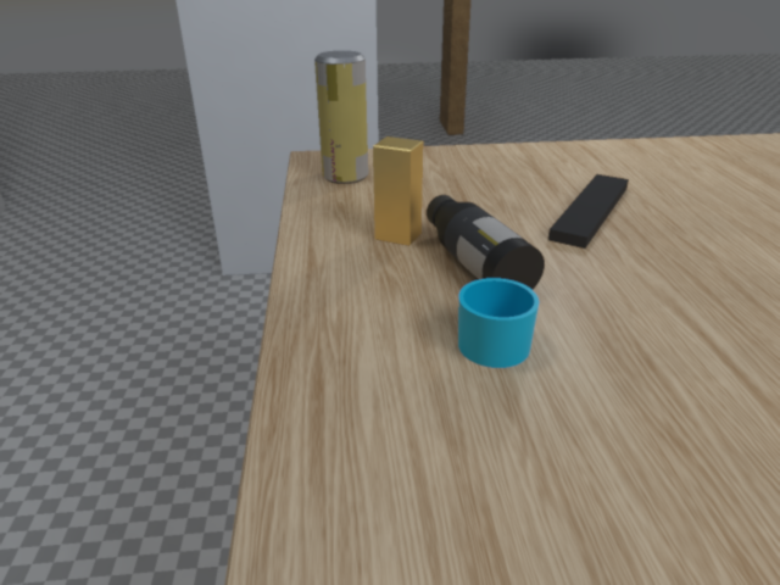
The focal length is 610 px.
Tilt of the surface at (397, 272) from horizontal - 0 degrees
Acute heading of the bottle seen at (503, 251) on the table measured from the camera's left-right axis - 68 degrees
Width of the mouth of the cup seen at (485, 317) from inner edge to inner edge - 5 cm
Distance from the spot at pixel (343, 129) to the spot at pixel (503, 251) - 28 cm
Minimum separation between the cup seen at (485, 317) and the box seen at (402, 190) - 14 cm
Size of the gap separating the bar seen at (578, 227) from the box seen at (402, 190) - 12 cm
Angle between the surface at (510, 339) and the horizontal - 88 degrees
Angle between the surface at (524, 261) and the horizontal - 90 degrees
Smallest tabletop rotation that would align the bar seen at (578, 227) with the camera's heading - 31 degrees
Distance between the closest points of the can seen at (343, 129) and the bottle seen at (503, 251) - 15 cm
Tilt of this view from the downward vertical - 59 degrees
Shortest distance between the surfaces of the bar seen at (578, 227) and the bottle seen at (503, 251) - 6 cm
